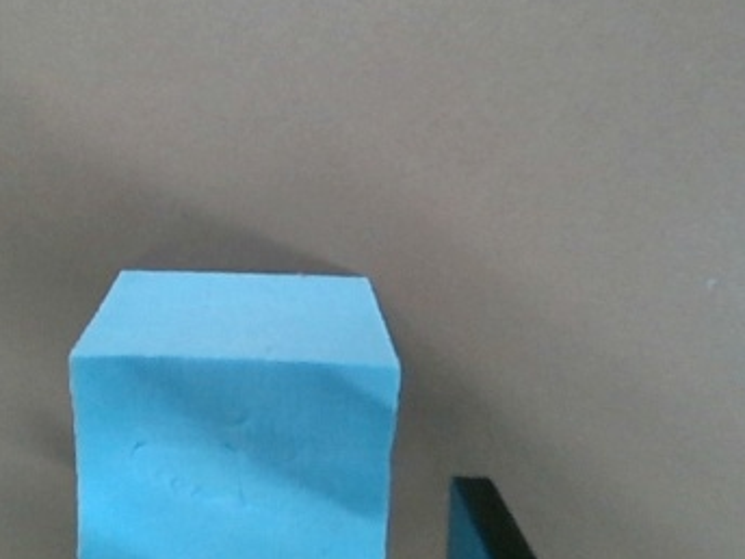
Alignment to the blue block, two components please: lateral and vertical. Answer in a sentence. Answer: To center the blue block on the tool axis, the gripper moves 5 millimeters to the right and 22 millimeters up.
How far into the scene is the blue block, counting from the camera? Answer in a sentence. Answer: From where the picture was taken, the blue block is about 155 millimeters away.
